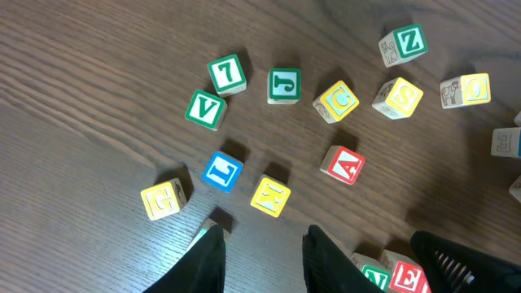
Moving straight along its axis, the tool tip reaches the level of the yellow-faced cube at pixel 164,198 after 0.13 m.
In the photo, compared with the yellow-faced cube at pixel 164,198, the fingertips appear lower.
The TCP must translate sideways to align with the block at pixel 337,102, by 0.07 m right.
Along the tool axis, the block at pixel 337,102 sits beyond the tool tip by 0.18 m.
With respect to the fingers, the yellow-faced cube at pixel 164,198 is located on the left.
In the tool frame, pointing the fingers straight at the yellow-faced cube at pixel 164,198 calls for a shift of 0.09 m left and 0.08 m down.
